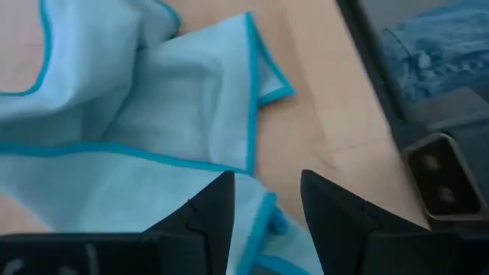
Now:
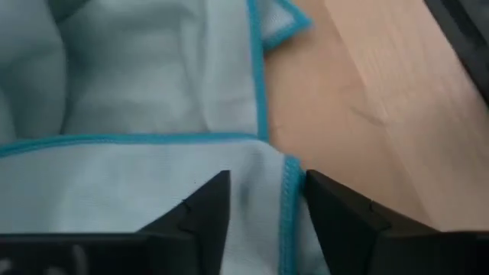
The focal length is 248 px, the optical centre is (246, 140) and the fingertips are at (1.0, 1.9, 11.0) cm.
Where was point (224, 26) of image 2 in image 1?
[233, 87]
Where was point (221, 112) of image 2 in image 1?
[221, 146]
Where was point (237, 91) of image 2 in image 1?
[235, 132]
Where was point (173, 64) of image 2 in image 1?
[192, 105]
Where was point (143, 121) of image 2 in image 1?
[162, 145]
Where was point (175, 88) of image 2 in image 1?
[190, 122]
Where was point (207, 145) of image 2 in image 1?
[207, 171]
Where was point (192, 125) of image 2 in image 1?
[200, 155]
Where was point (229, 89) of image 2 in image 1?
[230, 130]
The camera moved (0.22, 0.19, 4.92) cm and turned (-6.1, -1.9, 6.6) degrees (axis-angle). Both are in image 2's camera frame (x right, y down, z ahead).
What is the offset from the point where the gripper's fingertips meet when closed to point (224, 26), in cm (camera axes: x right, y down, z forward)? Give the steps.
Same point in image 1: (233, 87)
Lens distortion: small
Without the rotation = (233, 87) rotated by (6.1, 1.9, -6.6) degrees = (233, 60)
Disparity in y = 60 - 26 = 34 px
Pixels from centre = 60 - 140 = -80 px
Depth = (focal length * move down - pixels from centre * move ahead) / disparity = (248 * 0.19 - (-80) * 4.92) / 34 = (47.12 - (-393.6)) / 34 = 440.72 / 34 = 13.0 cm
Right of the camera = (x - centre x) * depth / focal length = (224 - 246) * 13.0 / 248 = -1.2 cm
Down from the camera = (y - centre y) * depth / focal length = (26 - 140) * 13.0 / 248 = -6.0 cm
Offset = (right, down, depth) - fingertips = (-1.2, -6.0, 13.0) - (1.0, 1.9, 11.0) = (-2.2, -7.9, 2.0) cm
Would closing now pinch that exact spot? no
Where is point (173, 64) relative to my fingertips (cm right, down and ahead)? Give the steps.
Same point in image 1: (192, 105)
Lens distortion: small
Without the rotation = (192, 105) rotated by (6.1, 1.9, -6.6) degrees = (194, 84)
Disparity in x = 194 - 173 = 21 px
Pixels from centre = 194 - 246 = -52 px
Depth = (focal length * move right - pixels from centre * move ahead) / disparity = (248 * 0.22 - (-52) * 4.92) / 21 = (54.56 - (-255.84)) / 21 = 310.4 / 21 = 14.8 cm
Right of the camera = (x - centre x) * depth / focal length = (173 - 246) * 14.8 / 248 = -4.4 cm
Down from the camera = (y - centre y) * depth / focal length = (64 - 140) * 14.8 / 248 = -4.5 cm
Offset = (right, down, depth) - fingertips = (-4.4, -4.5, 14.8) - (1.0, 1.9, 11.0) = (-5.4, -6.4, 3.8) cm
Would closing now pinch that exact spot? no
